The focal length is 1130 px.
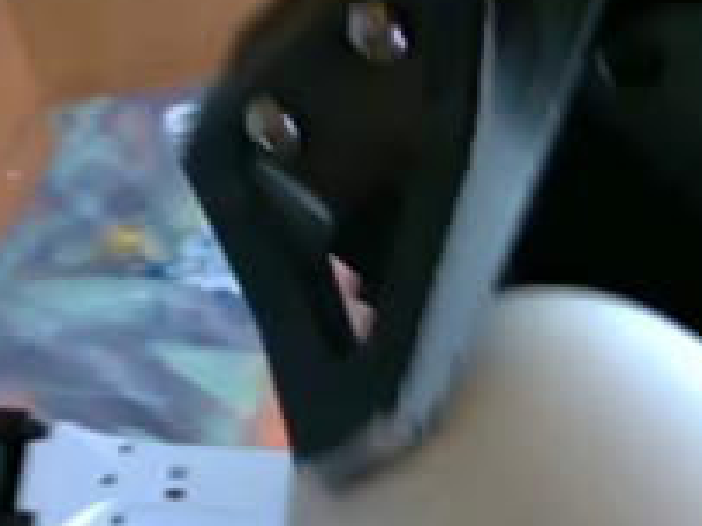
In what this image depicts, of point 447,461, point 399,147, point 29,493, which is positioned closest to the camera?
point 447,461

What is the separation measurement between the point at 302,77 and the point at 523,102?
0.03 m

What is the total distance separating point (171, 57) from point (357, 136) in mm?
818

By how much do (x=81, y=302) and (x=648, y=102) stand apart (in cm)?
94.6

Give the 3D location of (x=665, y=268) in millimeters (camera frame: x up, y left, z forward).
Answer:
(-1, -47, 183)

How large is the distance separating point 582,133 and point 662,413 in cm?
7.3

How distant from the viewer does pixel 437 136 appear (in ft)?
0.44

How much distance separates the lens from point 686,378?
111mm

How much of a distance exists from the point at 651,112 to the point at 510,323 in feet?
0.18

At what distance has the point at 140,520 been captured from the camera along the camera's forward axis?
462 mm

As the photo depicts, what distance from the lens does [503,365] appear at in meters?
0.12

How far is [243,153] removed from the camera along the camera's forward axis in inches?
6.29

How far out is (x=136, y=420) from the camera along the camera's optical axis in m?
1.12

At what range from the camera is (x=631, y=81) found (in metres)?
0.17

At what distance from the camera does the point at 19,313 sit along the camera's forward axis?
106.9 centimetres

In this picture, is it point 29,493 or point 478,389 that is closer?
point 478,389

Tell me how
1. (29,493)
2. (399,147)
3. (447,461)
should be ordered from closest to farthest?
(447,461)
(399,147)
(29,493)

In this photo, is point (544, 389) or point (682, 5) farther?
point (682, 5)

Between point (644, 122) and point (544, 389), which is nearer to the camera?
point (544, 389)

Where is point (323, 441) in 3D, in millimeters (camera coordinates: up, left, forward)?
(-20, 3, 124)

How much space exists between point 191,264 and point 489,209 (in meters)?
0.92

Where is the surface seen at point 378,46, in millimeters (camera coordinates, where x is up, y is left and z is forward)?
(28, -3, 148)

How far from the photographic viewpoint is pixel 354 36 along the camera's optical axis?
0.489 ft
